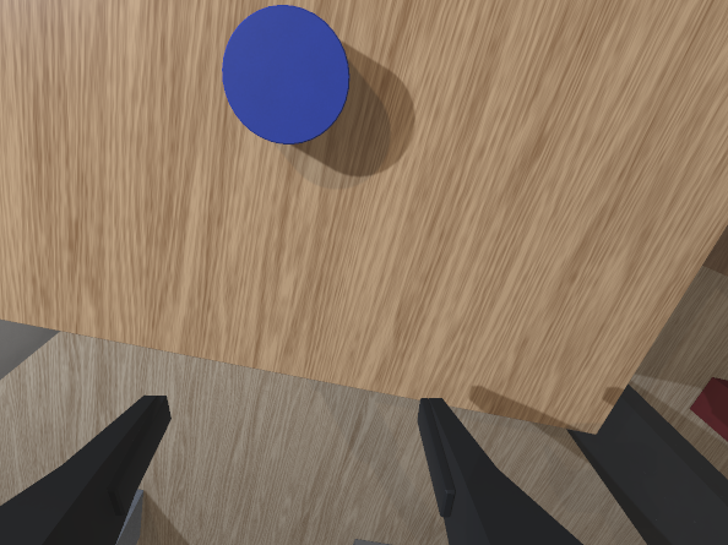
**Which is closer, the spot at pixel (96, 63) or the cylinder, to the gripper fingertips?**
the cylinder

